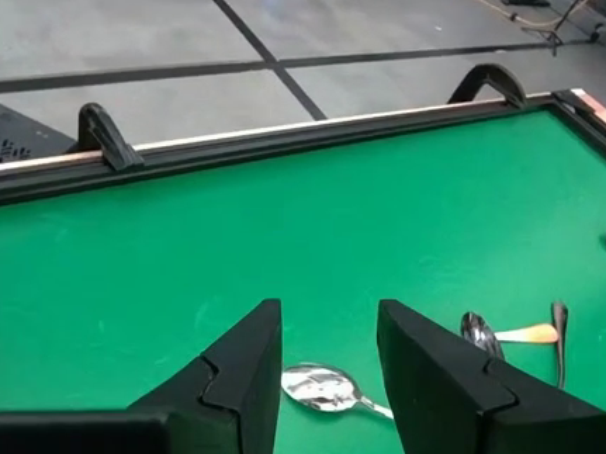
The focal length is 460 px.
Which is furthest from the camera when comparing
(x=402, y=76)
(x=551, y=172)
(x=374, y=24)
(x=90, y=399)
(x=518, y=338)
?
(x=374, y=24)

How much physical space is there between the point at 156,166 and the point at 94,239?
86 millimetres

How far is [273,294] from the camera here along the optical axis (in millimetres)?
355

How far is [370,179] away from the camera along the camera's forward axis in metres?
0.488

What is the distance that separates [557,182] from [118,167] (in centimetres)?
54.8

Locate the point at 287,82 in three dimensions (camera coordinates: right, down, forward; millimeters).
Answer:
(-73, -657, 2089)

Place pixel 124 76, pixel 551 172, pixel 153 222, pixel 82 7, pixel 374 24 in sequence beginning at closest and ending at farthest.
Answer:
1. pixel 153 222
2. pixel 551 172
3. pixel 124 76
4. pixel 82 7
5. pixel 374 24

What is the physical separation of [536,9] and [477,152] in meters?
4.280

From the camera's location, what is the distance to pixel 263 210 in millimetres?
409

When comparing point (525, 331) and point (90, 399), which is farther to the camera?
point (525, 331)

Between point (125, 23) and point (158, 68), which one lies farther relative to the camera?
point (125, 23)

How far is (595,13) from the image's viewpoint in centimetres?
394.5

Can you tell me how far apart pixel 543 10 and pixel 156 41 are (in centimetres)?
360.1

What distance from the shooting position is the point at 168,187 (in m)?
0.391

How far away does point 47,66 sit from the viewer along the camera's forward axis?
5.491 feet

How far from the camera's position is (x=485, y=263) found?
45.9 centimetres

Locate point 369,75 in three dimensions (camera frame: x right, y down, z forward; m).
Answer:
(0.338, -0.783, 2.386)

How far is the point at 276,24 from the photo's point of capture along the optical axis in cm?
243.1

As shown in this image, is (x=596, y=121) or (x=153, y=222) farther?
(x=596, y=121)

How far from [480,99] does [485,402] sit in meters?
0.768

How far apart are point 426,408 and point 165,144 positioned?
1.223ft

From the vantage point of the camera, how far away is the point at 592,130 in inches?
29.07

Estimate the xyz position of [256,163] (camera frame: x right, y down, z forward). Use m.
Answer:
(-0.046, -0.061, 0.446)
